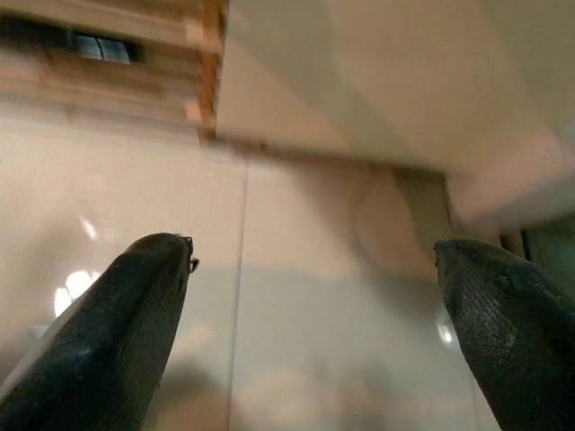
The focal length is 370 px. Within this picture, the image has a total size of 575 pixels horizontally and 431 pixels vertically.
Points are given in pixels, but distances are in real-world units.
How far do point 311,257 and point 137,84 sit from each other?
21.78 inches

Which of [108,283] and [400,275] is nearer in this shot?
[108,283]

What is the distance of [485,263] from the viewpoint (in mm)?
77

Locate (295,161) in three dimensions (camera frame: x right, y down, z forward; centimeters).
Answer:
(1.9, -11.9, 85.8)

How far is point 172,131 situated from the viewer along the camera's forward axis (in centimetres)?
82.9

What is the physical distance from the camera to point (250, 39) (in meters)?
0.429

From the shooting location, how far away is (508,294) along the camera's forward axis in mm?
68

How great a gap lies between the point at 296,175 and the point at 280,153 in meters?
0.063

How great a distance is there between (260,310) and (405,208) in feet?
1.391

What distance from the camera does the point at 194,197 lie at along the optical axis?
0.778 m

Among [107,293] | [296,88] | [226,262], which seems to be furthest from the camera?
[226,262]

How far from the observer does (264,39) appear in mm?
429

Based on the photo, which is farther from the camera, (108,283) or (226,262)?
(226,262)

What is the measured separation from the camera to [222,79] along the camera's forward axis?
0.508 m

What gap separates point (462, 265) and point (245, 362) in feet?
2.213

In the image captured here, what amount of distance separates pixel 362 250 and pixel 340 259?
0.188 feet

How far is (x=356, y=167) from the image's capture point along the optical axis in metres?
0.890

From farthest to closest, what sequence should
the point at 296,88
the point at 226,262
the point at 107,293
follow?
the point at 226,262
the point at 296,88
the point at 107,293

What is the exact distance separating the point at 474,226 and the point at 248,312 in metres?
0.572

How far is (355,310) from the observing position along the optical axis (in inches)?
31.38

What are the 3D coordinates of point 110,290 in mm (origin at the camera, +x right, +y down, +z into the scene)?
(-32, 14, 66)

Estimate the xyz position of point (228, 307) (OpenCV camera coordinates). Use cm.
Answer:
(-11.5, 18.9, 71.7)

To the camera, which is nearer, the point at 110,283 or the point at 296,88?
the point at 110,283
